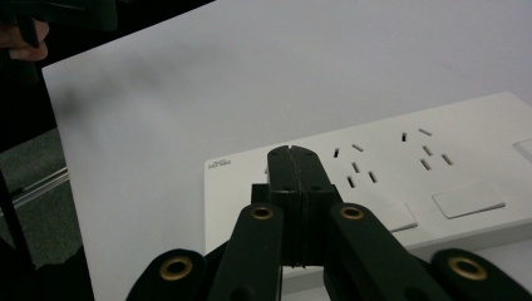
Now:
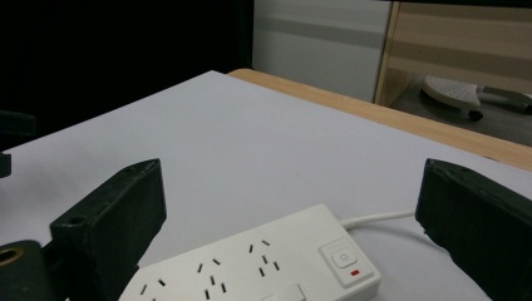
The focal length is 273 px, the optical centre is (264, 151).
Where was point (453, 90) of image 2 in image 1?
out of view
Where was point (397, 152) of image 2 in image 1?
out of view
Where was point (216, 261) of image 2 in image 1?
[357, 147]
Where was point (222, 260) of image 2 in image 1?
[365, 147]
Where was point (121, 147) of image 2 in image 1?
[217, 38]
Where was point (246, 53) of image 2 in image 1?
out of view
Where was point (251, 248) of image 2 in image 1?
[404, 137]
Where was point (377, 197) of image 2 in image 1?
out of view
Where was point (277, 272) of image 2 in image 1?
[450, 167]
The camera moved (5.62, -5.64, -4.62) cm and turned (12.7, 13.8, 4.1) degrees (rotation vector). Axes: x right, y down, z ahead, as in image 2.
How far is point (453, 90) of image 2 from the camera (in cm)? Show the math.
Match in image 1: out of view, so can't triangulate
Estimated depth ~ 160.6 cm
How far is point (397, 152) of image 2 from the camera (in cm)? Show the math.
Match in image 1: out of view, so can't triangulate
Estimated depth ~ 36.2 cm
